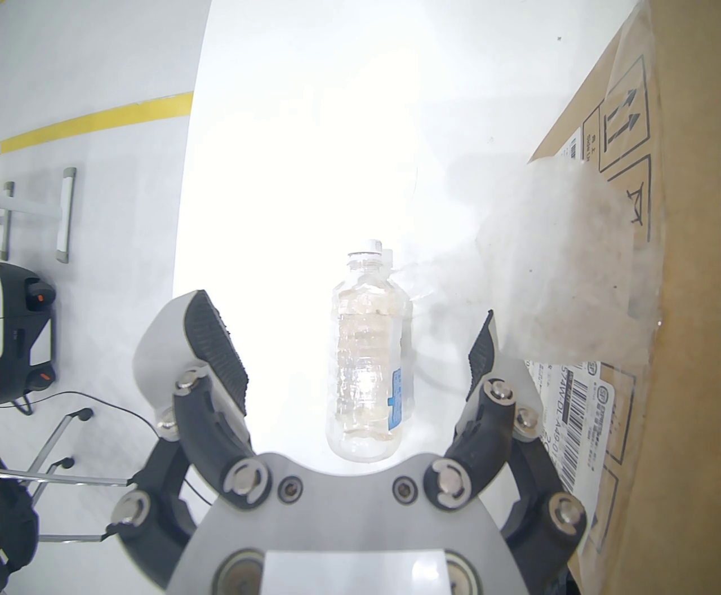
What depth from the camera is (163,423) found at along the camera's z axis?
79 millimetres

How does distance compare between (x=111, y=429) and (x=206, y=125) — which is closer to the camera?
(x=206, y=125)

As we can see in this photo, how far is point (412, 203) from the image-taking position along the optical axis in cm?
25.0

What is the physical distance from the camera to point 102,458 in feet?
3.947

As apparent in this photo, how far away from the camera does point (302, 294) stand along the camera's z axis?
282mm

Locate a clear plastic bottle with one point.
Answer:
[368, 360]

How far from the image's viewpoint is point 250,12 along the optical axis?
29.0cm

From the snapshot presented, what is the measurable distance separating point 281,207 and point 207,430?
0.839 ft

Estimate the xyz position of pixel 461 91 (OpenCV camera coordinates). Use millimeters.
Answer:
(100, -190, 235)

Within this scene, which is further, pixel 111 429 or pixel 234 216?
pixel 111 429

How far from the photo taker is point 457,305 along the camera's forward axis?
24.1cm

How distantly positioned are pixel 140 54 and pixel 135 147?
0.456 metres

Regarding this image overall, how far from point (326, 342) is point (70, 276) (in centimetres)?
159.6

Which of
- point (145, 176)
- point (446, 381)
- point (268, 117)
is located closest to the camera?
point (446, 381)

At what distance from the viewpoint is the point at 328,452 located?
0.917 feet

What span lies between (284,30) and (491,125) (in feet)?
0.820

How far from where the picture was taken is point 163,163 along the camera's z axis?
105.6 centimetres

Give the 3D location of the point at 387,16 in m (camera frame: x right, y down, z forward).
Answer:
(0.037, -0.284, 0.250)
